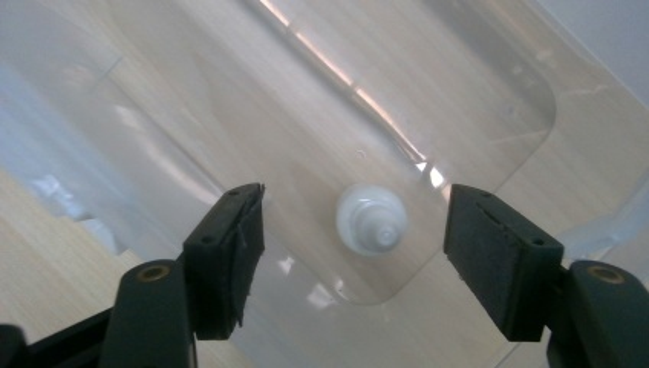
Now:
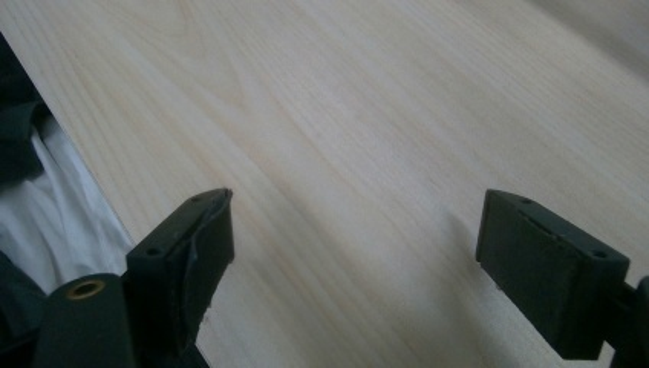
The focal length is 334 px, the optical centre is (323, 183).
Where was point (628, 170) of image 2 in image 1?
out of view
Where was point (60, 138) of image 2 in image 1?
out of view
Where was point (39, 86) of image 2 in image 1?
out of view
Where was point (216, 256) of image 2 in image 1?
on the gripper
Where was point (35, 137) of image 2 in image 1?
out of view
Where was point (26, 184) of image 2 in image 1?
out of view
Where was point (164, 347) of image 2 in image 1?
on the gripper
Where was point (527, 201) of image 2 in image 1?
on the gripper
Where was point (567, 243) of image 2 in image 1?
on the gripper
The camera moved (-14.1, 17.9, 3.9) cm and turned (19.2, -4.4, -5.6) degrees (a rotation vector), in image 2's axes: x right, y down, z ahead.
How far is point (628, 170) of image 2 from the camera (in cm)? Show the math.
Match in image 1: out of view, so can't triangulate
Estimated depth ≈ 11.5 cm
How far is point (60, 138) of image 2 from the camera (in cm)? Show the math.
Match in image 1: out of view, so can't triangulate
Estimated depth ≈ 22.1 cm
